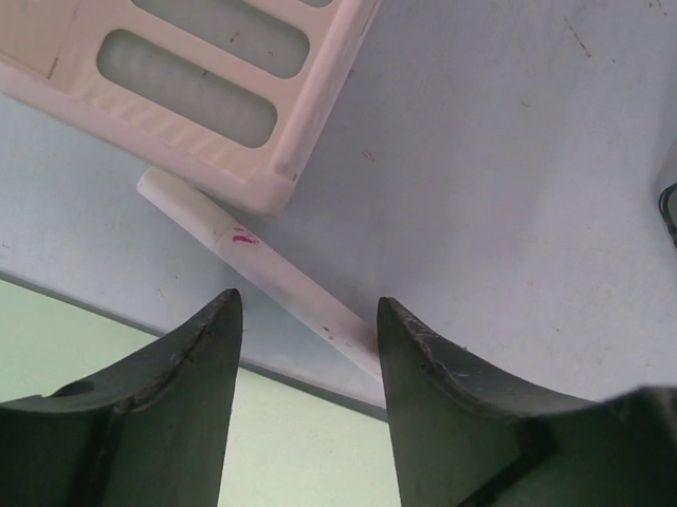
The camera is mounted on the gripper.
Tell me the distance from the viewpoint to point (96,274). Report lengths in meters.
0.145 meters
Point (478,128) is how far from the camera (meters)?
0.153 meters
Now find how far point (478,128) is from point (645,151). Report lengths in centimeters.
5.9 centimeters
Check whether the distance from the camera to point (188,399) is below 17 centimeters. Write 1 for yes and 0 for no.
1
